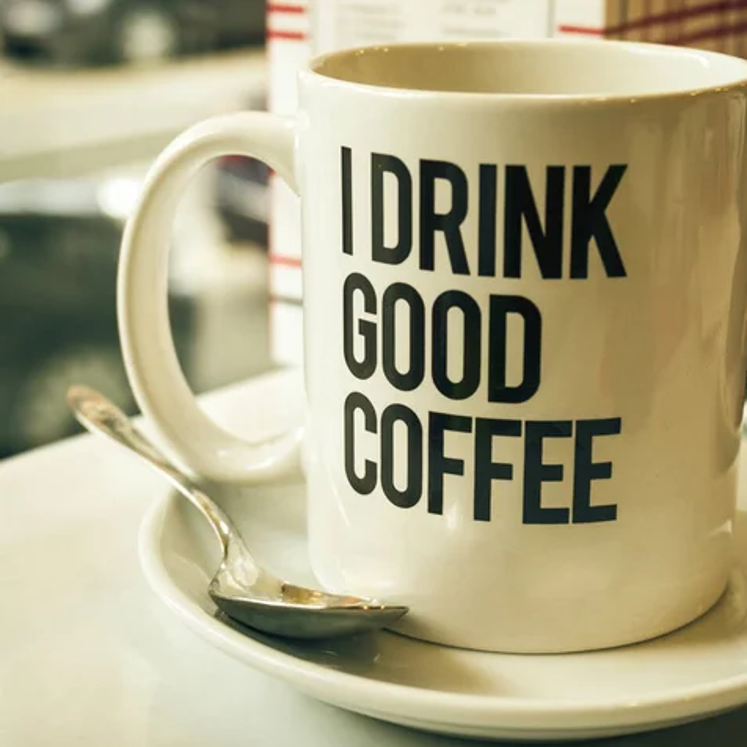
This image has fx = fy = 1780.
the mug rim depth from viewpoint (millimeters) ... 305
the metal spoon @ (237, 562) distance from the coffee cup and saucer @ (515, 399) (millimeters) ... 69
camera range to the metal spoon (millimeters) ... 346
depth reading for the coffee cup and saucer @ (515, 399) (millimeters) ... 316
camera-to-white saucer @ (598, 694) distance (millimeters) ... 314
